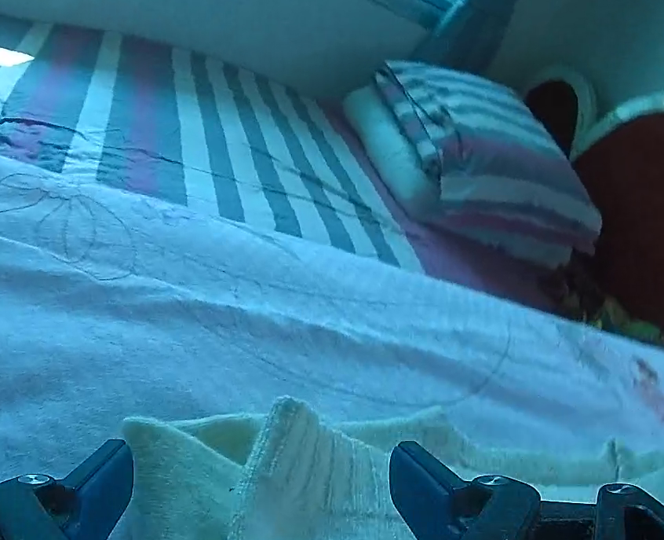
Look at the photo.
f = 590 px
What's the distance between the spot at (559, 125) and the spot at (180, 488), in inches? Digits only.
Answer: 76.2
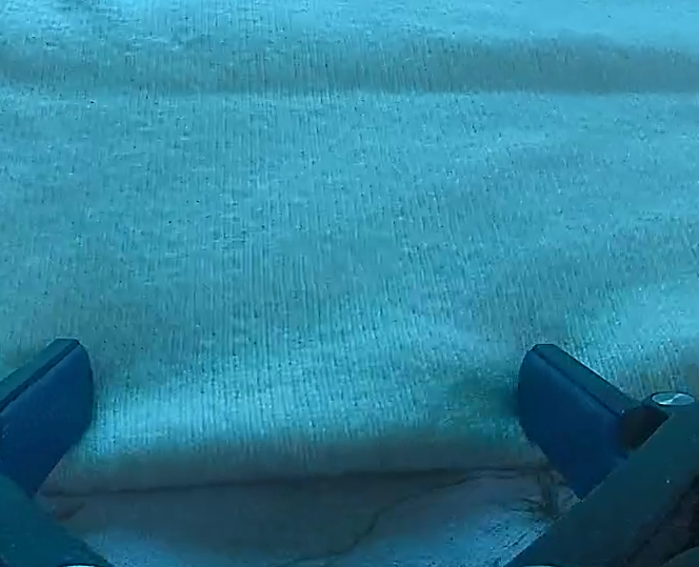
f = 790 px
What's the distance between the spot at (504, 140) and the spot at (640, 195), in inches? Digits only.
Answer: 1.6
